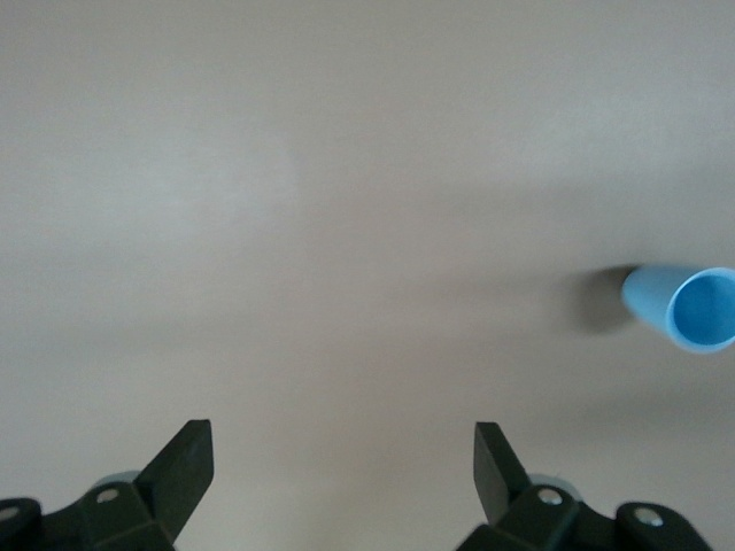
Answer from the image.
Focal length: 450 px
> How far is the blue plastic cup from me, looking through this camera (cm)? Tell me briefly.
47.3 cm or so.
